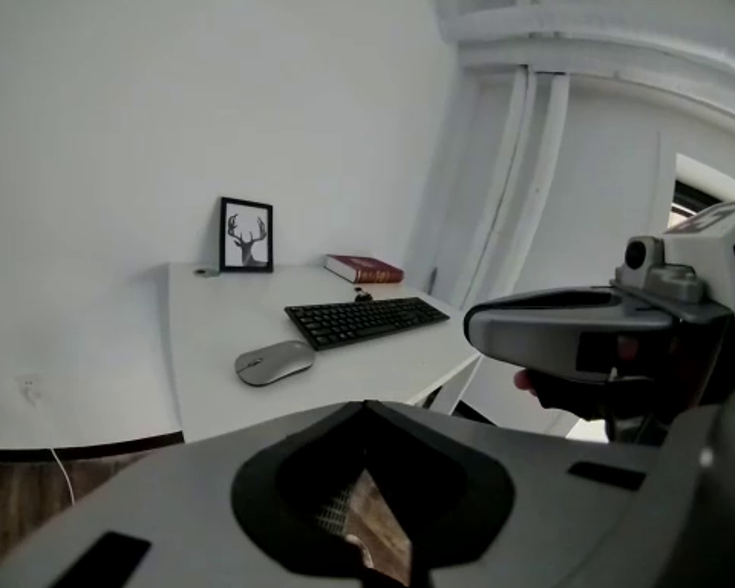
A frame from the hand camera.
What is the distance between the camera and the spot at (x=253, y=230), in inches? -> The depth is 23.5 in.
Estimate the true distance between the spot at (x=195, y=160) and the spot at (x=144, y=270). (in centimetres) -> 31.6 cm
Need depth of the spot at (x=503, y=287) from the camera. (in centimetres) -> Close to 99.5 cm.
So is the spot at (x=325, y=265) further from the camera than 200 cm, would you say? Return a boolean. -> false
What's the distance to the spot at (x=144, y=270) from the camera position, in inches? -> Roughly 17.9 in from the viewpoint.
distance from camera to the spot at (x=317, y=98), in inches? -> Estimated at 22.5 in.
